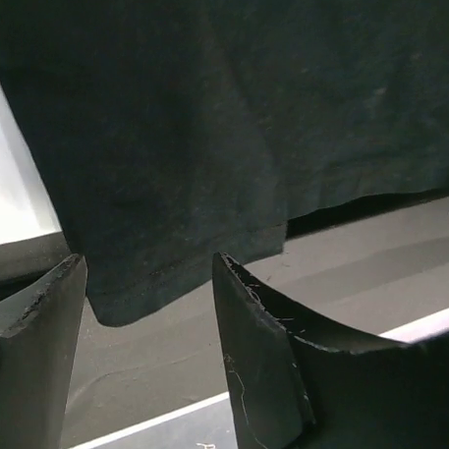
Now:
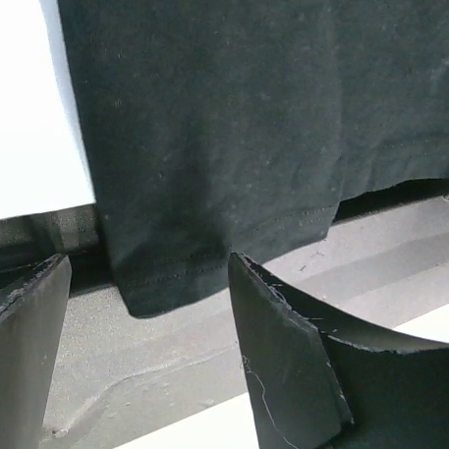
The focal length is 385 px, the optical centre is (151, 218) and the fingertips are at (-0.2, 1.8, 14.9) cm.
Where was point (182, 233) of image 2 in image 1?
[141, 254]
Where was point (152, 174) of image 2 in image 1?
[108, 204]
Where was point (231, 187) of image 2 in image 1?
[177, 210]
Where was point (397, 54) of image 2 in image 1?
[323, 90]
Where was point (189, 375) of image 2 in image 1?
[168, 373]
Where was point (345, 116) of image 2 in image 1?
[276, 148]
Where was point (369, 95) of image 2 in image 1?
[301, 127]
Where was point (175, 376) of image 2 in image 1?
[154, 373]
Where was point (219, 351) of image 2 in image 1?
[195, 351]
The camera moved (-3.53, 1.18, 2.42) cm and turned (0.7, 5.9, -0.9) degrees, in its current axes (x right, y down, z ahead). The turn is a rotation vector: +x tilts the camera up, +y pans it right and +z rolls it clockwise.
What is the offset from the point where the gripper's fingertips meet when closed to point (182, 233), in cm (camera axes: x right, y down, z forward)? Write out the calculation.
Match in image 1: (141, 254)
Lens distortion: small
With the camera's turn undone = (141, 254) rotated by (-0.7, -5.9, 0.9) degrees = (100, 259)
Disparity in x = 100 - 182 = -82 px
Pixels from centre = 100 - 151 = -51 px
Depth = (focal length * move right - pixels from centre * move ahead) / disparity = (385 * (-3.53) - (-51) * 2.42) / (-82) = (-1359.05 - (-123.42)) / (-82) = -1235.63 / (-82) = 15.1 cm
Right of the camera = (x - centre x) * depth / focal length = (182 - 151) * 15.1 / 385 = 1.2 cm
Down from the camera = (y - centre y) * depth / focal length = (233 - 218) * 15.1 / 385 = 0.6 cm
Offset = (right, down, depth) - fingertips = (1.2, 0.6, 15.1) - (-0.2, 1.8, 14.9) = (1.4, -1.2, 0.2) cm
Is that point where the fingertips would close? maybe
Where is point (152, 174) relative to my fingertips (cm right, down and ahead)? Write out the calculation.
Match in image 1: (108, 204)
Lens distortion: small
With the camera's turn undone = (108, 204) rotated by (-0.7, -5.9, 0.9) degrees = (67, 208)
Disparity in x = 67 - 152 = -85 px
Pixels from centre = 67 - 151 = -84 px
Depth = (focal length * move right - pixels from centre * move ahead) / disparity = (385 * (-3.53) - (-84) * 2.42) / (-85) = (-1359.05 - (-203.28)) / (-85) = -1155.77 / (-85) = 13.6 cm
Right of the camera = (x - centre x) * depth / focal length = (152 - 151) * 13.6 / 385 = 0.0 cm
Down from the camera = (y - centre y) * depth / focal length = (174 - 218) * 13.6 / 385 = -1.6 cm
Offset = (right, down, depth) - fingertips = (0.0, -1.6, 13.6) - (-0.2, 1.8, 14.9) = (0.2, -3.4, -1.3) cm
Is that point where the fingertips would close? no
